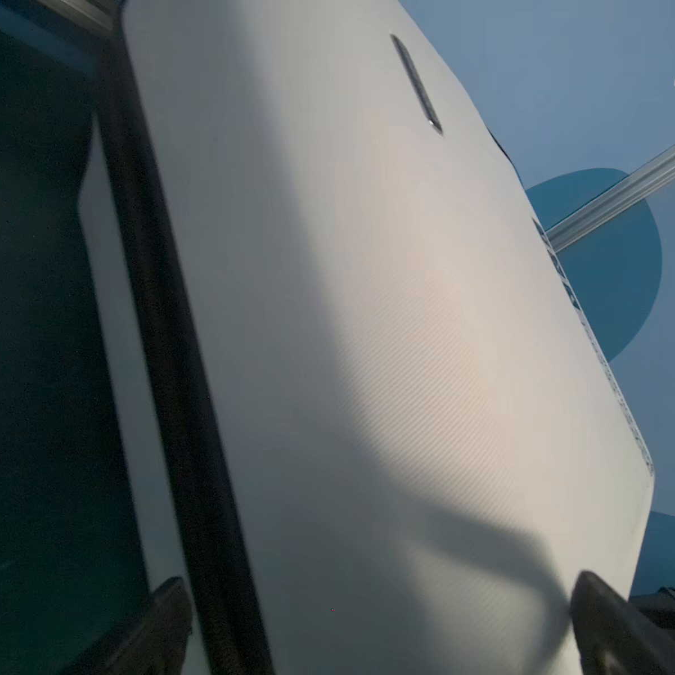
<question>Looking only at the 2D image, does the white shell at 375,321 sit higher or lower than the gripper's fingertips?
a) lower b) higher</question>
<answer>b</answer>
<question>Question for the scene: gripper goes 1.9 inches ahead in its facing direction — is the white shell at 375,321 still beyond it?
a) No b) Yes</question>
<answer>a</answer>
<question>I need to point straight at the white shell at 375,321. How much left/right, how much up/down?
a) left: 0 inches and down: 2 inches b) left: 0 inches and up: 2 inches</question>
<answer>b</answer>
